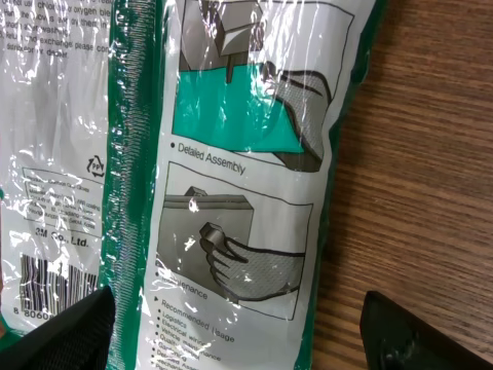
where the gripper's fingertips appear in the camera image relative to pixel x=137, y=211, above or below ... below
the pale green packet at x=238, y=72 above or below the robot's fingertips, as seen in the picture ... above
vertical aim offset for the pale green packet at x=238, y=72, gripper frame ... 61 mm up
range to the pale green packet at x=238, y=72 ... 88 mm
